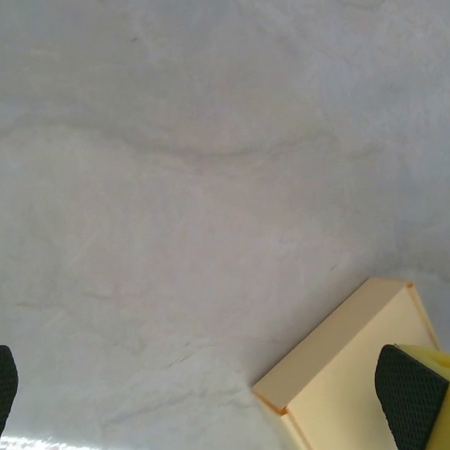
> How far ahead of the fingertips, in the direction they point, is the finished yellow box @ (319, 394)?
11.2 centimeters.
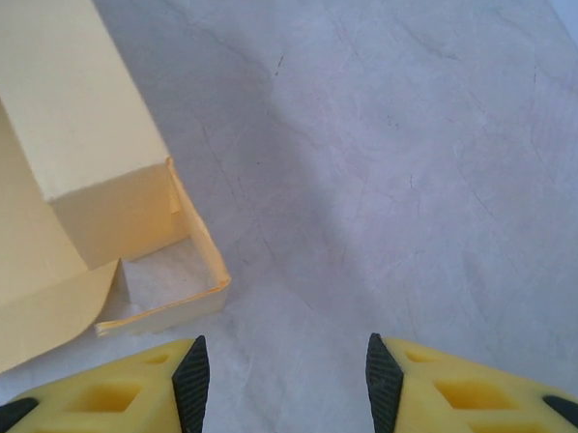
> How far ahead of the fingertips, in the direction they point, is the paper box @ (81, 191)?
3.8 centimeters.
